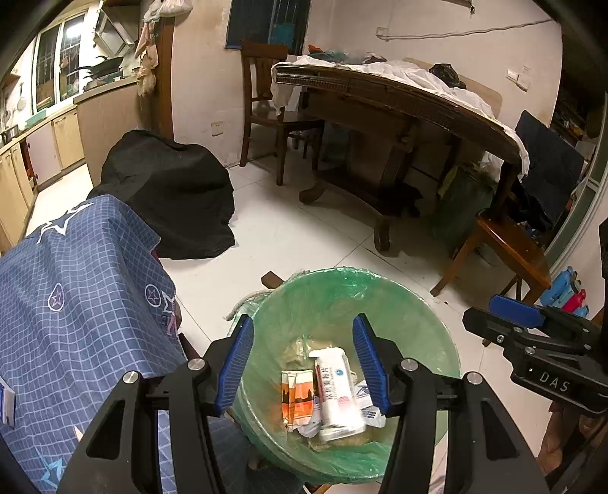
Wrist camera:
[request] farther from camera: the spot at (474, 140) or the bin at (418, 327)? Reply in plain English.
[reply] Out of the spot at (474, 140) and the bin at (418, 327), the one further from the camera is the spot at (474, 140).
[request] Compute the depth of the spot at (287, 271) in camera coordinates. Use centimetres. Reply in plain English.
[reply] The spot at (287, 271) is at a depth of 92.6 cm.
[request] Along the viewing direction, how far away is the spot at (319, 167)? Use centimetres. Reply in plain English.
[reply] The distance from the camera to the spot at (319, 167) is 162.4 cm.
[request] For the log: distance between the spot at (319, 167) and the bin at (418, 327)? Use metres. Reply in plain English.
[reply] The actual distance between the spot at (319, 167) and the bin at (418, 327) is close to 1.561 m.
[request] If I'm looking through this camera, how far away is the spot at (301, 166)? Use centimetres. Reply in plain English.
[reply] The estimated depth of the spot at (301, 166) from the camera is 166.0 cm.
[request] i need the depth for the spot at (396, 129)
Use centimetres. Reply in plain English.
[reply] The spot at (396, 129) sits 61.7 cm from the camera.
